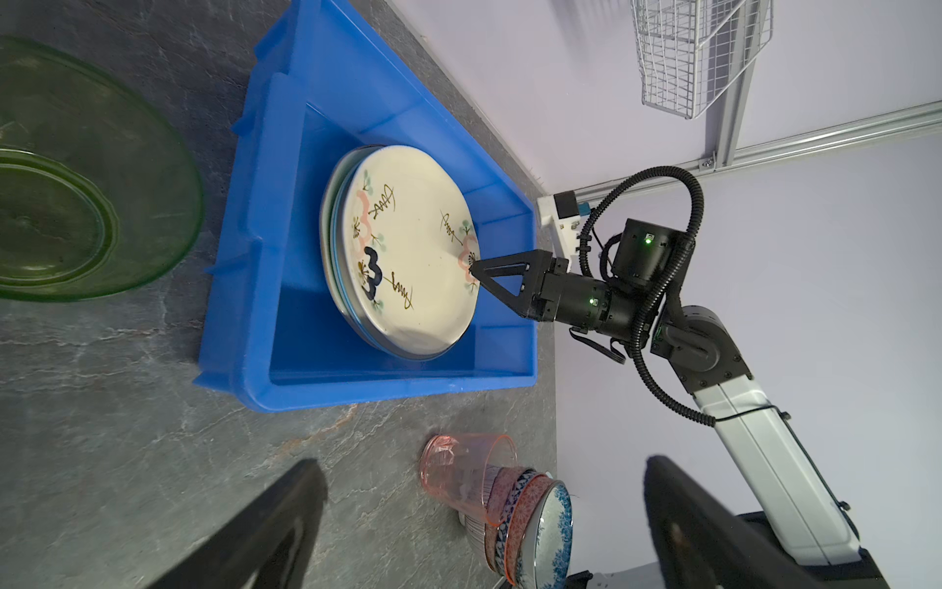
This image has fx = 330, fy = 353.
In this picture, the pink cup at column 459, row 469 is positioned, with respect to the blue plastic bin at column 244, row 255, to the right.
the depth move for the blue plastic bin at column 244, row 255 to reach the pink cup at column 459, row 469, relative to the camera, is farther
Toward the blue plastic bin at column 244, row 255, the pink cup at column 459, row 469 must move in the image in this vertical direction: up.
